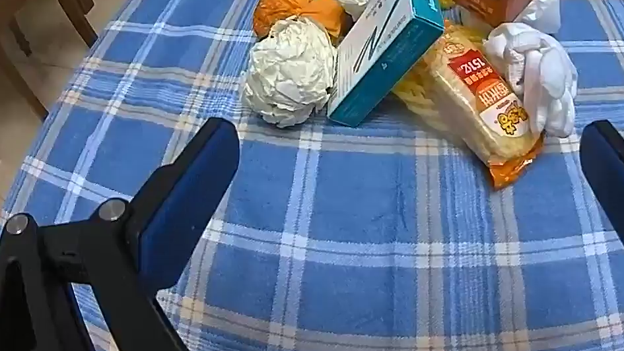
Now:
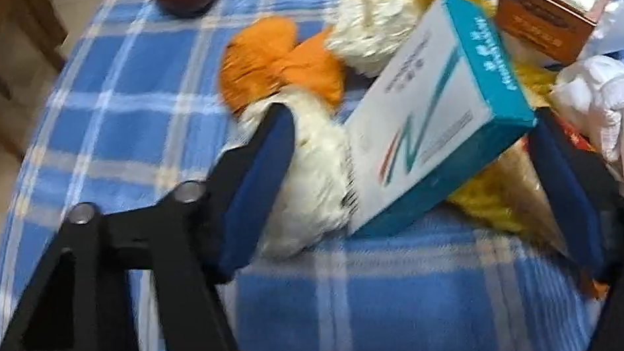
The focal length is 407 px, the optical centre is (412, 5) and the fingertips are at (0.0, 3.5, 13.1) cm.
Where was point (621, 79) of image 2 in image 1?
[526, 33]
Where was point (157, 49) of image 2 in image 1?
out of view
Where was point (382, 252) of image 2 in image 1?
[348, 136]
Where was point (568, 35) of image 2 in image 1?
[495, 3]
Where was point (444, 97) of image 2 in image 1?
[394, 12]
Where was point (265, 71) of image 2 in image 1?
[288, 13]
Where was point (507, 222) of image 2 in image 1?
[436, 122]
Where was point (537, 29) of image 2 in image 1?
out of view
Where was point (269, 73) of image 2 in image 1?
[290, 15]
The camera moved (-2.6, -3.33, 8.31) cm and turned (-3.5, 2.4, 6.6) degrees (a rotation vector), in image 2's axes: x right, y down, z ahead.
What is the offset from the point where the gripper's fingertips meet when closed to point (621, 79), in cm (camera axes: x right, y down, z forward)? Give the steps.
In image 1: (526, 33)
Lens distortion: too large to triangulate
Estimated depth ≈ 13.9 cm
Right of the camera ≈ 8.0 cm
Down from the camera ≈ 2.8 cm
Offset = (right, down, depth) - fingertips = (8.0, 2.8, 13.9) - (0.0, 3.5, 13.1) = (8.0, -0.7, 0.8) cm
Between the fingers? no
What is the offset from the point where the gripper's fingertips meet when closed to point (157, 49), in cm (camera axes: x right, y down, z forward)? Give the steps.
In image 1: out of view, so can't triangulate
Estimated depth ≈ 22.6 cm
Right of the camera ≈ -16.6 cm
Down from the camera ≈ 2.9 cm
Offset = (right, down, depth) - fingertips = (-16.6, 2.9, 22.6) - (0.0, 3.5, 13.1) = (-16.6, -0.6, 9.5) cm
Between the fingers? no
